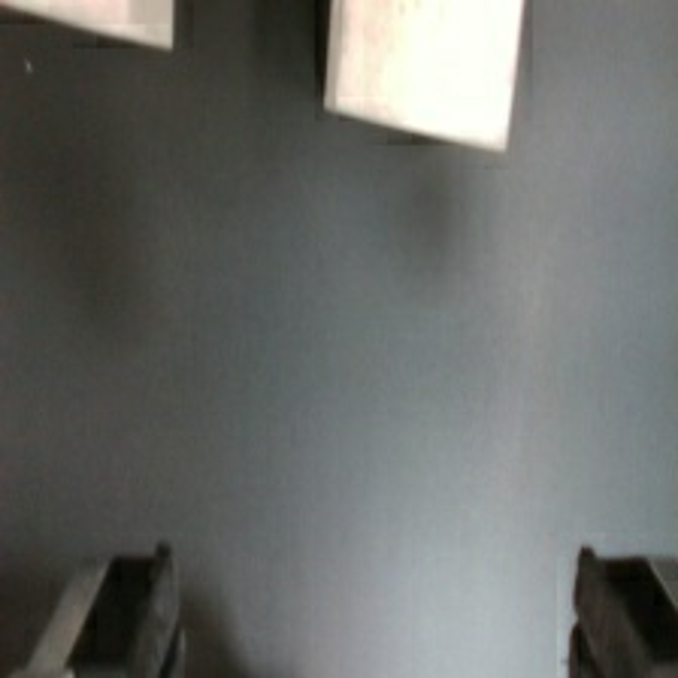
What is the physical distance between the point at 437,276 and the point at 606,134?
0.047 metres

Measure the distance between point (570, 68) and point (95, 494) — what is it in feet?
0.424

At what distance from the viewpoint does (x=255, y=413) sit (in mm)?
119

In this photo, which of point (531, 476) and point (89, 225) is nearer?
point (89, 225)

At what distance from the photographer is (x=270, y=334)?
117 mm

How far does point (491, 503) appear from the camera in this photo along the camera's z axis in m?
0.131

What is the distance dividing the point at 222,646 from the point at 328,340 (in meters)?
0.054

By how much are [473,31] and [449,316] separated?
50mm

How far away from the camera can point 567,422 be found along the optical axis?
130 mm

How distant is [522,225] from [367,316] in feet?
0.134

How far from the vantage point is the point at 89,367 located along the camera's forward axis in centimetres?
11.2

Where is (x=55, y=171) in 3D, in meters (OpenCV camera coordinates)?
(-0.063, -0.020, 0.105)

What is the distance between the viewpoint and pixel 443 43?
0.263 ft

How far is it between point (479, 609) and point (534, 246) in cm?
5.9

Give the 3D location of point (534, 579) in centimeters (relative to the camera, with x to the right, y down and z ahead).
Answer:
(5.4, 3.9, 13.6)

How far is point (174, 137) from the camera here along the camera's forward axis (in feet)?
0.351

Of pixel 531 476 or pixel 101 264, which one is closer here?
pixel 101 264

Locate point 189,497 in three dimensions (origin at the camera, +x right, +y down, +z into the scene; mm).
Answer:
(-39, 23, 120)

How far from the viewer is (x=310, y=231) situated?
0.114 meters

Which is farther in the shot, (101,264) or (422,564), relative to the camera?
(422,564)

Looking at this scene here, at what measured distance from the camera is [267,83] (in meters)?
0.108
